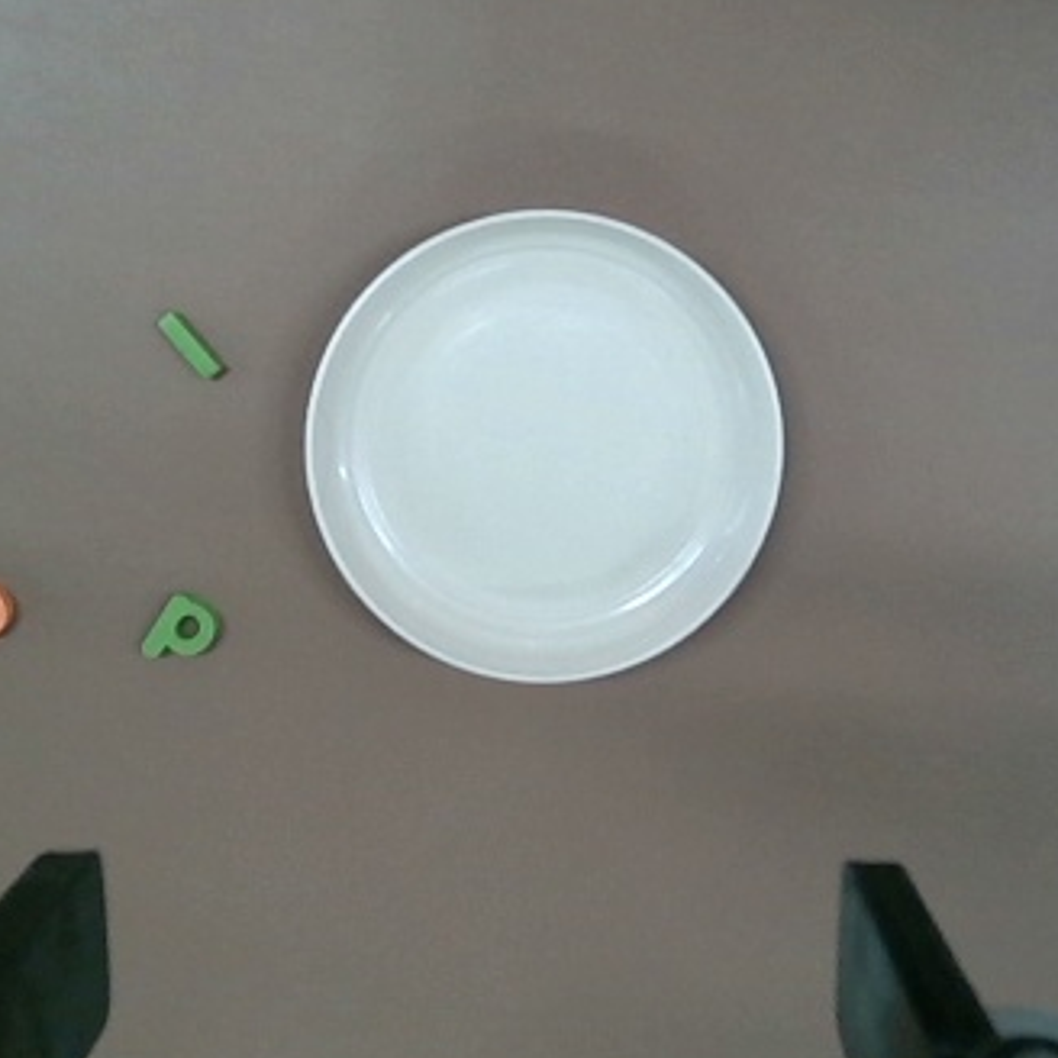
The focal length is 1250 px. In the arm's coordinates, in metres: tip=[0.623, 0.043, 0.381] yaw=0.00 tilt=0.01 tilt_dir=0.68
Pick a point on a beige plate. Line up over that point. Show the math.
Beige plate: pixel (549, 443)
Where the gripper would land: (523, 478)
Offset right in the picture ≈ 0.011 m
Offset up in the picture ≈ 0.015 m
Picture right, in the arm's axes = (cos(yaw), sin(yaw)) = (cos(0.00), sin(0.00)) = (1.000, 0.000)
Picture up, in the arm's axes = (-sin(yaw), cos(yaw)) = (0.000, 1.000)
Move = offset right × picture right + offset up × picture up = 0.011 × (1.000, 0.000) + 0.015 × (0.000, 1.000) = (0.011, 0.015) m
New position = tip + move = (0.623, 0.043) + (0.011, 0.015) = (0.634, 0.058) m
Length of the move = √(0.011² + 0.015²) = 0.019 m
Lined up before the move (within 0.02 m)? 0.019 < 0.02, so yes
